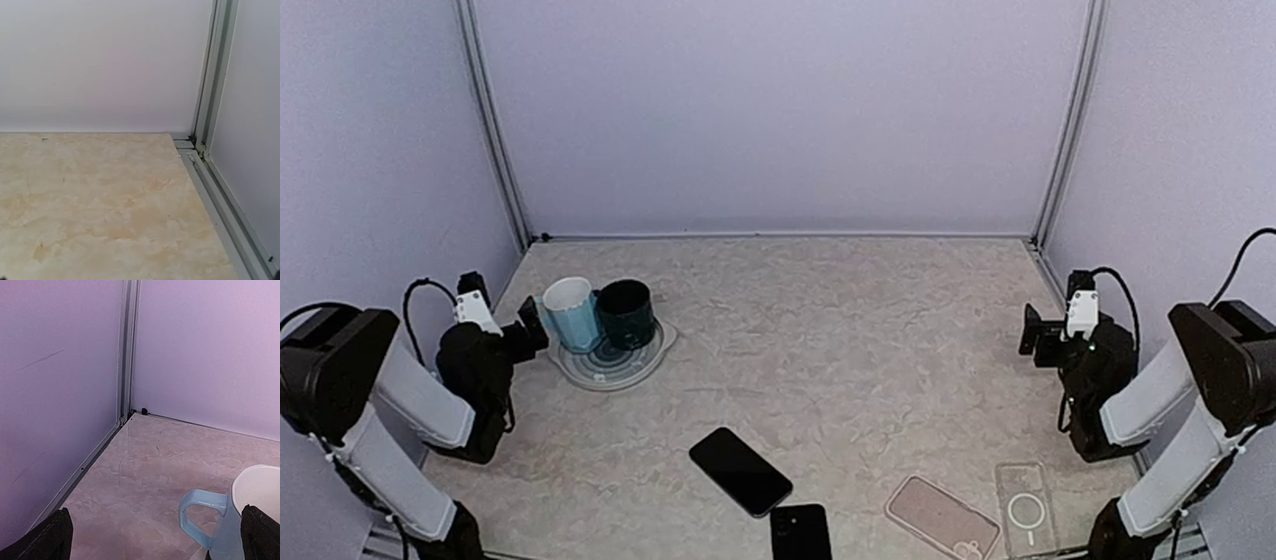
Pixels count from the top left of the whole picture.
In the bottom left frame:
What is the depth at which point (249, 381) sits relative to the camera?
1.347 ft

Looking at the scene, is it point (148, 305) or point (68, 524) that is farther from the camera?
point (148, 305)

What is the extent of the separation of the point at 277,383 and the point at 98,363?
1.280ft

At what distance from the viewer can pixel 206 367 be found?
43.1cm

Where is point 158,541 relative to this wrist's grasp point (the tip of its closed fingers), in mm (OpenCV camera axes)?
(14, 92, 121)

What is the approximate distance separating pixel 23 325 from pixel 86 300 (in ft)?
0.445

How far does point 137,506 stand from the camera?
26.2cm

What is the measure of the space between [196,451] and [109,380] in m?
0.234

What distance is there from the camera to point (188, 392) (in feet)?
1.547

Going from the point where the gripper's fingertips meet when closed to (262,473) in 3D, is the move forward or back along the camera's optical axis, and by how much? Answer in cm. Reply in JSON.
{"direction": "forward", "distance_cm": 6.3}

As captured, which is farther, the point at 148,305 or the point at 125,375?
the point at 125,375

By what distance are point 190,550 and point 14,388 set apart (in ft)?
0.897

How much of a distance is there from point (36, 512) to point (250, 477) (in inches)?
11.29

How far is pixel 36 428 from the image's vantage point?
25.1cm

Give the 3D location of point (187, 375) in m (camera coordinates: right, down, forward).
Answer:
(0.108, -0.102, 0.454)

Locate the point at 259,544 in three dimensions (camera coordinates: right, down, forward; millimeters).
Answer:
(54, 57, 71)

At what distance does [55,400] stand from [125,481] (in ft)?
0.516

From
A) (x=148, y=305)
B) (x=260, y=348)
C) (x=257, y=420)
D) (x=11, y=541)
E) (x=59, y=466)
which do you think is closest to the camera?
(x=11, y=541)

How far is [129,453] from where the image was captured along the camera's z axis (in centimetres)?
36.2

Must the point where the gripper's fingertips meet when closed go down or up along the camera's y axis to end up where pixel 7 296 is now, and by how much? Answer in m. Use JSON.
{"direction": "up", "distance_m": 0.175}

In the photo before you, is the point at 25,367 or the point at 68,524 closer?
the point at 68,524

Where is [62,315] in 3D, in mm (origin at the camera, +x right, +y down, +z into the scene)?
(-108, -142, 243)

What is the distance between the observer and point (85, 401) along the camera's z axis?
14.20 inches

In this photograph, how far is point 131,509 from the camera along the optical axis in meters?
0.256

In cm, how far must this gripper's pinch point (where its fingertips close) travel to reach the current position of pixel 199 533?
9.5

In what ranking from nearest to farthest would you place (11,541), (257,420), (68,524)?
(68,524)
(11,541)
(257,420)

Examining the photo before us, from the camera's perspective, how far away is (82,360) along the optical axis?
0.323 m
